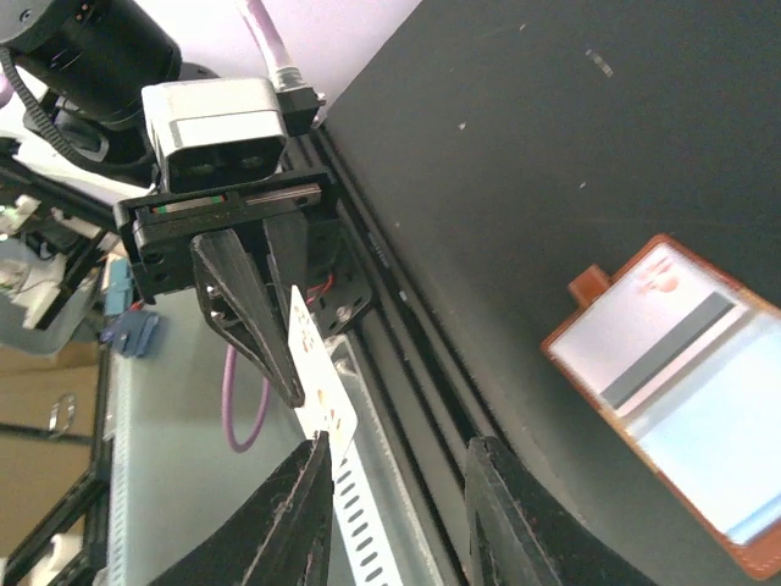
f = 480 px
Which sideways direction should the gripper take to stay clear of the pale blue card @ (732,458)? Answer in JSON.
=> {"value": "left"}
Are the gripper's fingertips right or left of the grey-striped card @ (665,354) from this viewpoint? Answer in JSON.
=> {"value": "left"}
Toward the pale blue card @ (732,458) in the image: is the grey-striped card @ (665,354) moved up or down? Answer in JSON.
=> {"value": "down"}
